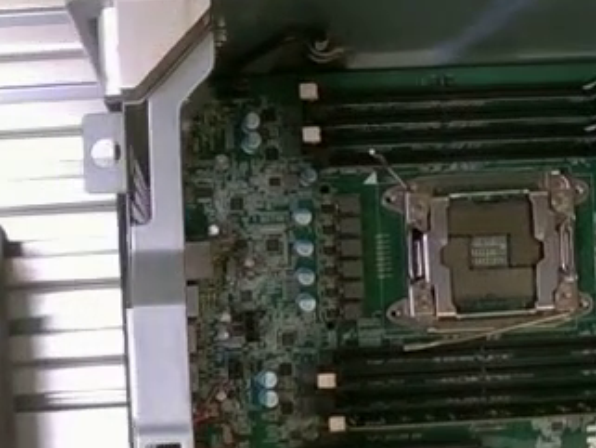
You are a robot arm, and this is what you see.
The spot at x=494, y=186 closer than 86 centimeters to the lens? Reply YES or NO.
YES
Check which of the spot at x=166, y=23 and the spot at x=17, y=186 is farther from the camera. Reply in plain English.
The spot at x=17, y=186 lies farther out.
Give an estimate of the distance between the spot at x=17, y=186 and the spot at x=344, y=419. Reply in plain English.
20.0 centimeters
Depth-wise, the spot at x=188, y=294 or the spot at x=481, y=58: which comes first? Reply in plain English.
The closer one is the spot at x=188, y=294.
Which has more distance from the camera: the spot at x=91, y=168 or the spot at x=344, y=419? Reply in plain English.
I think the spot at x=344, y=419.
